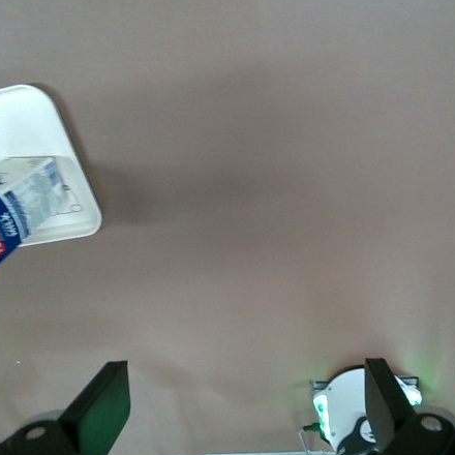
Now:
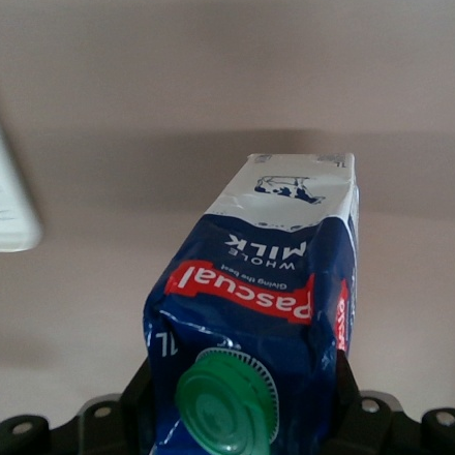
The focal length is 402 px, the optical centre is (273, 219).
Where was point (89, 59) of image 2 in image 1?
[131, 75]
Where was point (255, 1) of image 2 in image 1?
[241, 15]
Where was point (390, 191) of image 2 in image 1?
[360, 136]
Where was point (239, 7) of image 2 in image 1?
[230, 21]
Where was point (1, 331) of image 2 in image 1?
[74, 317]
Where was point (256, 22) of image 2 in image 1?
[243, 28]
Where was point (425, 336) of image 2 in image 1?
[415, 256]
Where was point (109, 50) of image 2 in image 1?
[144, 66]
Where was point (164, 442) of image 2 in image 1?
moved
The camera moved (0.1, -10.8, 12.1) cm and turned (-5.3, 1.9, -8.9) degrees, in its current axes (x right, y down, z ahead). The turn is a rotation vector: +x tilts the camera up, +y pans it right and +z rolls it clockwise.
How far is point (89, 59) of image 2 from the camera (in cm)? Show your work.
In image 1: (131, 75)
Lens distortion: small
Corrected for the turn = (131, 75) rotated by (5.3, -1.9, 8.9) degrees = (138, 7)
Disparity in y = 7 - 59 = -52 px
Pixels from centre = 7 - 219 = -212 px
Depth = (focal length × move down - pixels from centre × move ahead) / disparity = (402 × (-10.8) - (-212) × 12.1) / (-52) = (-4341.6 - (-2565.2)) / (-52) = -1776.4 / (-52) = 34.2 cm
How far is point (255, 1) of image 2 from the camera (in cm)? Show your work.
In image 1: (241, 15)
Lens distortion: small
Corrected for the turn = (241, 15) rotated by (5.3, -1.9, 8.9) degrees = (262, -38)
Disparity in y = -38 - 1 = -39 px
Pixels from centre = -38 - 219 = -257 px
Depth = (focal length × move down - pixels from centre × move ahead) / disparity = (402 × (-10.8) - (-257) × 12.1) / (-39) = (-4341.6 - (-3109.7)) / (-39) = -1231.9 / (-39) = 31.6 cm
